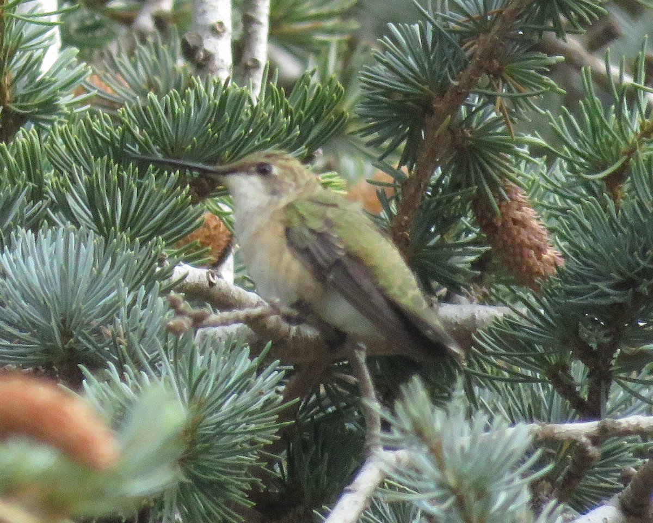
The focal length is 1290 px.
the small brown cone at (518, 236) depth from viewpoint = 0.256 m
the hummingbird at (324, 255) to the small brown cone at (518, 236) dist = 0.047 m
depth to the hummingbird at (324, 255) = 0.283 m
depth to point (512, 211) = 0.260 m
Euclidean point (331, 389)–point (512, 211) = 0.051 m
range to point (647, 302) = 0.223 m
